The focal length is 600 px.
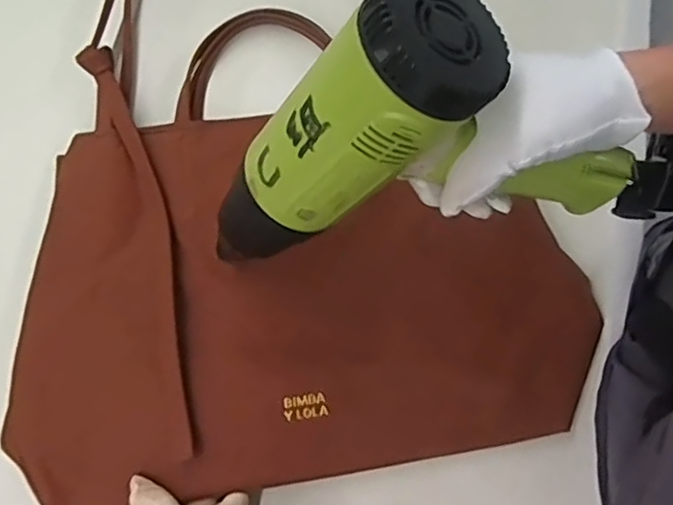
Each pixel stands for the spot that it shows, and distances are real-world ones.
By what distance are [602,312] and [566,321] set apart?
0.163 feet

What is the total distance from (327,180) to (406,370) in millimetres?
209

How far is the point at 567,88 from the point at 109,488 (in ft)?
1.310

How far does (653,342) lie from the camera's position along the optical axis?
41.2cm

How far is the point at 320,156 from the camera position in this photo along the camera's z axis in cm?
29.0

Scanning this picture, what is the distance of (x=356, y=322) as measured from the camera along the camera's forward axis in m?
0.464

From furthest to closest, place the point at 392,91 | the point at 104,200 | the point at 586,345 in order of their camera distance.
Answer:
the point at 104,200
the point at 586,345
the point at 392,91

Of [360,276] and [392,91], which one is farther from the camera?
[360,276]

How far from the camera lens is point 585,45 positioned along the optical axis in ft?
1.816

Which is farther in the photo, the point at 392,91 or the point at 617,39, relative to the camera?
the point at 617,39

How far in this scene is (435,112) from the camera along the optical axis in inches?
9.59

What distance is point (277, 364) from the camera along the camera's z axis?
46.3cm

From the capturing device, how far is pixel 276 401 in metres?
0.458

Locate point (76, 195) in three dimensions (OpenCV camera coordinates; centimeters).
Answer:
(-21.3, -4.8, 50.3)

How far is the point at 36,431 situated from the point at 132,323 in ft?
0.310

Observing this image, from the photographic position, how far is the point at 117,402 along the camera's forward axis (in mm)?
452

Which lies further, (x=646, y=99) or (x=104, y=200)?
(x=104, y=200)

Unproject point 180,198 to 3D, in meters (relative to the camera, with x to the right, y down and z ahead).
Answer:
(-0.126, -0.045, 0.494)

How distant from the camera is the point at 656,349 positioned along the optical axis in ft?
1.340

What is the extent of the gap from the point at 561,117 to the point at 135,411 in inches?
13.89

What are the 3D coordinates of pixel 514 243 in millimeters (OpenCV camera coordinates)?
(136, -7, 450)

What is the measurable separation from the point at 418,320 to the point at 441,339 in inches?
0.88

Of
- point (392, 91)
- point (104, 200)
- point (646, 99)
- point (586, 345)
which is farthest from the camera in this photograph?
point (104, 200)
